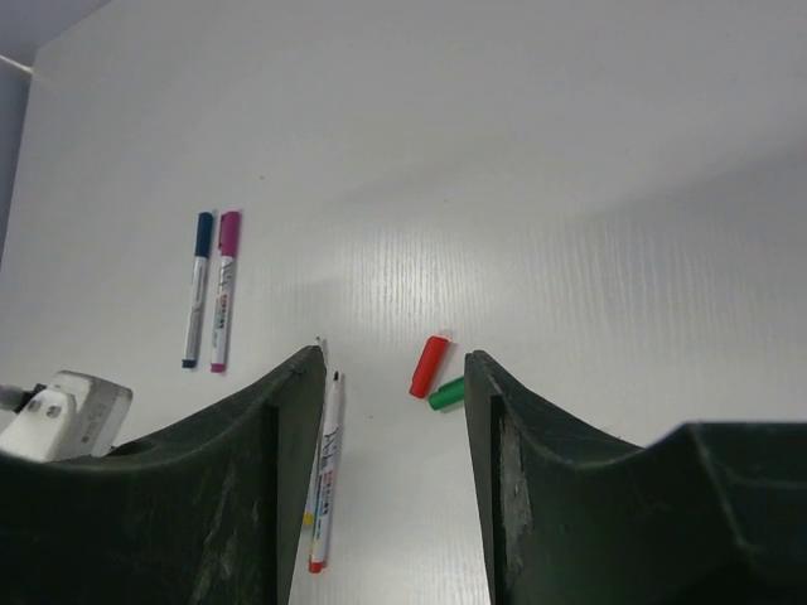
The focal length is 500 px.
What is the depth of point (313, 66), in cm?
43.1
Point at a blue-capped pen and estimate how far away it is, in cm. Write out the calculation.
Position in the image: (206, 219)
Edge pixels: (189, 366), (206, 212)
Span in pixels = sqrt((206 - 189)^2 + (366 - 212)^2) = 155 px
Actual span ≈ 13.9 cm
Depth = focal length * actual span / span in pixels = 500 * 13.9 / 155 = 44.8 cm
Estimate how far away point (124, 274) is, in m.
0.507
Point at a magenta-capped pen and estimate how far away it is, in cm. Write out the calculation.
Position in the image: (231, 219)
Edge pixels: (216, 372), (231, 212)
Span in pixels = sqrt((231 - 216)^2 + (372 - 212)^2) = 161 px
Actual span ≈ 14.0 cm
Depth = focal length * actual span / span in pixels = 500 * 14.0 / 161 = 43.5 cm
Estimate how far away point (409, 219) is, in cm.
35.3
